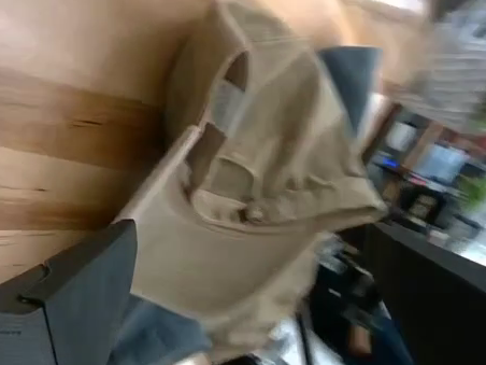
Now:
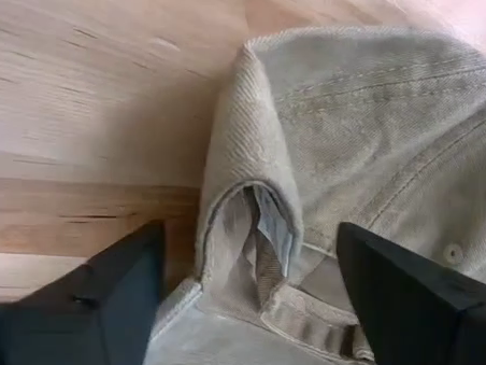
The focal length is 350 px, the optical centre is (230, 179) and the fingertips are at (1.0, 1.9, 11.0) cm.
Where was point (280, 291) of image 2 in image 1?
[198, 191]
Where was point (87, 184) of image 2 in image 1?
[89, 92]
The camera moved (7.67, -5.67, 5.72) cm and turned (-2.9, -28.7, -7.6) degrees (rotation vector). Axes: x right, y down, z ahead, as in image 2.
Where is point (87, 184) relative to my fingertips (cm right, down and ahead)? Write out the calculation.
In image 1: (89, 92)
Lens distortion: small
With the camera's turn undone = (89, 92) rotated by (2.9, 28.7, 7.6) degrees = (284, 73)
Shift in x = 284 − 87 = 197 px
Pixels from centre = 284 − 230 = 54 px
Depth = (focal length × move right − pixels from centre × move ahead) / shift = (350 × 7.67 − 54 × 5.72) / 197 = (2684.5 − 308.88) / 197 = 2375.62 / 197 = 12.1 cm
Right of the camera = (x − centre x) × depth / focal length = (87 − 230) × 12.1 / 350 = -4.9 cm
Down from the camera = (y − centre y) × depth / focal length = (184 − 179) × 12.1 / 350 = 0.2 cm
From the fingertips = (right, down, depth) − fingertips = (-4.9, 0.2, 12.1) − (1.0, 1.9, 11.0) = (-5.9, -1.7, 1.1) cm
Between the fingers? no
